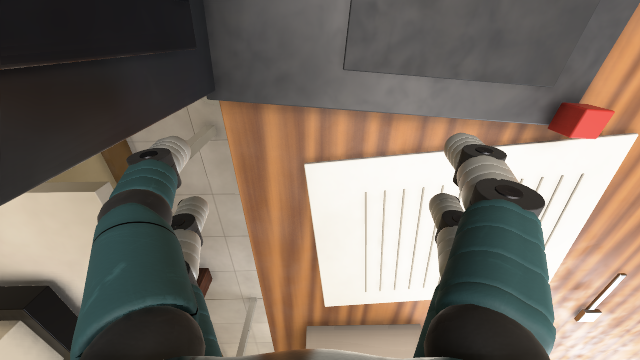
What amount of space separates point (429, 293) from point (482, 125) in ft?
1.04

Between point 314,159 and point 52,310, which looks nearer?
point 314,159

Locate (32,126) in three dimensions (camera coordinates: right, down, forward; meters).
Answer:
(-0.103, -0.019, 0.087)

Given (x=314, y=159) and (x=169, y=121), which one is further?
(x=169, y=121)

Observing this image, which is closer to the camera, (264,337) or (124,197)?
(124,197)

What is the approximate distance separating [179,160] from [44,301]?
0.80 m

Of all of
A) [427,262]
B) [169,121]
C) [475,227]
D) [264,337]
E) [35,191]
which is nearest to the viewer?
[475,227]

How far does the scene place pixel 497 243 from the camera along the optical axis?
0.05 metres

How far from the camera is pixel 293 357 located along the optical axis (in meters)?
0.04

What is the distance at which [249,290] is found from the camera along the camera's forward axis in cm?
167.7

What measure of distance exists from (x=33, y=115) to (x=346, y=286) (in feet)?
1.43

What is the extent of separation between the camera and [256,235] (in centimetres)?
37.8

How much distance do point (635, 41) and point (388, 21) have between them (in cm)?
26.3

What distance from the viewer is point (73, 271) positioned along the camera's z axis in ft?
1.92

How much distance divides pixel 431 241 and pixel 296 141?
0.859 feet

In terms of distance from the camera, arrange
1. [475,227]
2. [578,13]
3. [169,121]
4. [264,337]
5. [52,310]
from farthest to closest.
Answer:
[264,337] > [169,121] > [52,310] > [578,13] > [475,227]

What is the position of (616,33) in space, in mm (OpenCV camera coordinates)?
(280, -138, 228)

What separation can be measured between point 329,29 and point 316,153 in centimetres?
13.5

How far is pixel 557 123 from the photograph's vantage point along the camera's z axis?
10.34 inches

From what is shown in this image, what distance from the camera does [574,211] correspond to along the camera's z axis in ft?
1.16

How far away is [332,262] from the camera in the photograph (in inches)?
15.85

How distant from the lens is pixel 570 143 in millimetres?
298

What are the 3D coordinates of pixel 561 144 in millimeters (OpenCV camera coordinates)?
(298, -44, 298)
